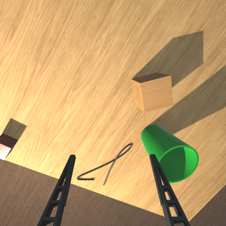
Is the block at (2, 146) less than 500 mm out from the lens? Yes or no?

yes

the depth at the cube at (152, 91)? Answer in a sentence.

The distance between the lens and the cube at (152, 91) is 228 mm.

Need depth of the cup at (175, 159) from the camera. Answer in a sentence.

The cup at (175, 159) is at a depth of 267 mm.

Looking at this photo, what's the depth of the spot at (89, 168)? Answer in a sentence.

The photo places the spot at (89, 168) at a depth of 316 mm.

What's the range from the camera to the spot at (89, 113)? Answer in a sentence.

The spot at (89, 113) has a depth from the camera of 274 mm.

